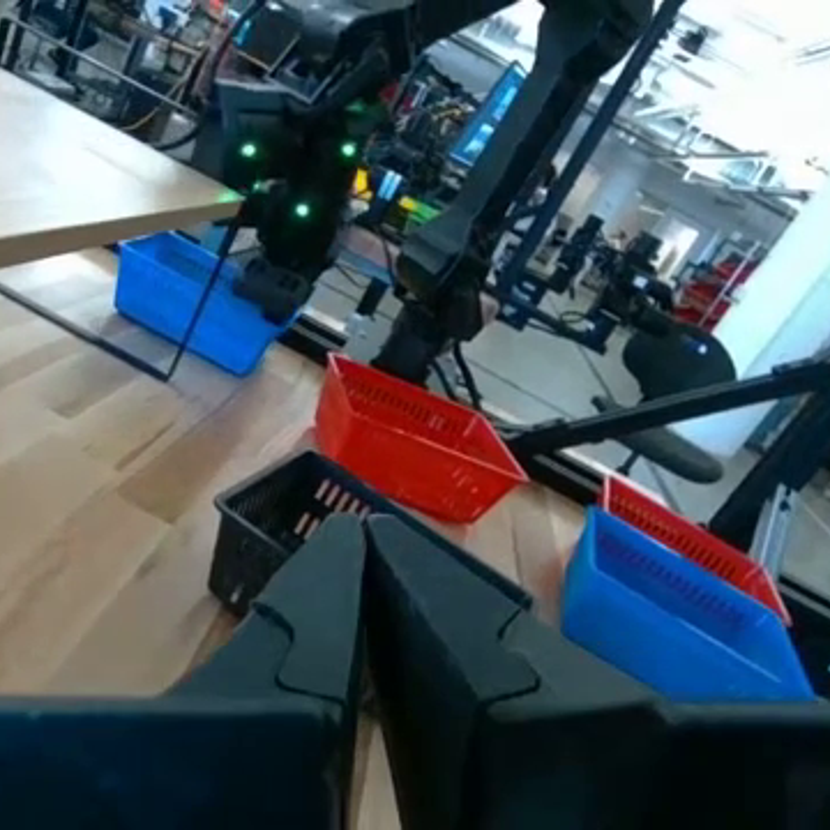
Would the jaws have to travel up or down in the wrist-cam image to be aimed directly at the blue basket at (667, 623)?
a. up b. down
b
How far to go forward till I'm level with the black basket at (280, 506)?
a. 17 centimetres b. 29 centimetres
b
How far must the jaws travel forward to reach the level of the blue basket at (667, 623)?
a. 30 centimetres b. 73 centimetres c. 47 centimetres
a
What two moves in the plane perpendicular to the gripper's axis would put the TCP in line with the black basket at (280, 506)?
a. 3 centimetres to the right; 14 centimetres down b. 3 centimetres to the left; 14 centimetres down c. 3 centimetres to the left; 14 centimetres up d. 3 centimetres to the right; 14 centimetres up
b
